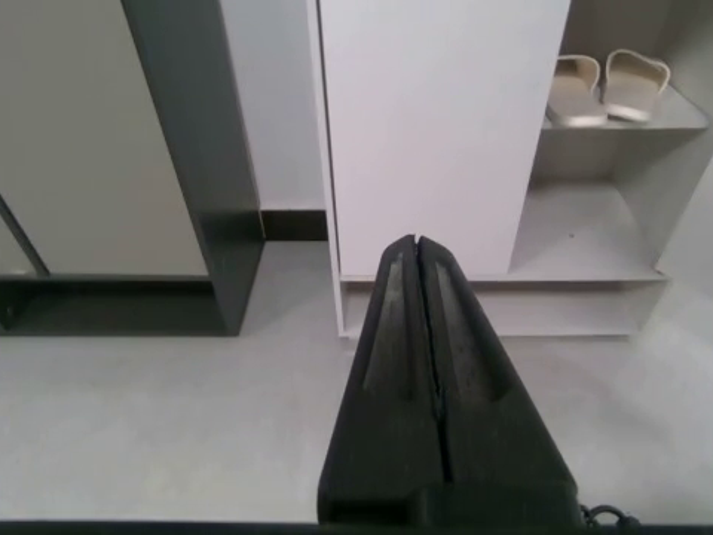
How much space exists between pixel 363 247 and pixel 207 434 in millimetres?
342

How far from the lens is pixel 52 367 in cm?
78.9

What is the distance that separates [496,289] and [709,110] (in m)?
0.386

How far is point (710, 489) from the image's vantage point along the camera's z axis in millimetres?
630

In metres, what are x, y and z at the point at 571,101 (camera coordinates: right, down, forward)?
(0.271, -0.210, 0.619)

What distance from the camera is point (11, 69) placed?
20.80 inches

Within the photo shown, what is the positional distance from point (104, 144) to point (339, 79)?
0.928 ft

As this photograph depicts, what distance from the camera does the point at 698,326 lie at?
80.2cm

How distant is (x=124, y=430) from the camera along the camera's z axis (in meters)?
0.711

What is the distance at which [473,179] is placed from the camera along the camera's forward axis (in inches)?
23.35

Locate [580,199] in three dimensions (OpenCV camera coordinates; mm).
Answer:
(371, -112, 812)

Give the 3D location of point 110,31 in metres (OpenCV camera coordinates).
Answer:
(-0.240, -0.230, 0.496)

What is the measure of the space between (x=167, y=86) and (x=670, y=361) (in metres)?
0.811

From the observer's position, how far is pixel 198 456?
2.233 feet

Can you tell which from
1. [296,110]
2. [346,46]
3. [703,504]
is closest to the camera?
[346,46]

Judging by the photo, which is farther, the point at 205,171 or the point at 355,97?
the point at 205,171

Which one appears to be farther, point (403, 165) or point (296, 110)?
point (296, 110)

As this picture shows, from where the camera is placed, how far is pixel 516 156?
0.572m

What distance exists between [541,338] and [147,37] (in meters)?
0.686

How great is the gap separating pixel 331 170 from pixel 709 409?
645mm

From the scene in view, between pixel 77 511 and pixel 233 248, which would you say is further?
pixel 233 248

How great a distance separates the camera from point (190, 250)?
0.683m

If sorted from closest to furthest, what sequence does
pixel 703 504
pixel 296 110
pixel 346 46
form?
pixel 346 46 < pixel 703 504 < pixel 296 110
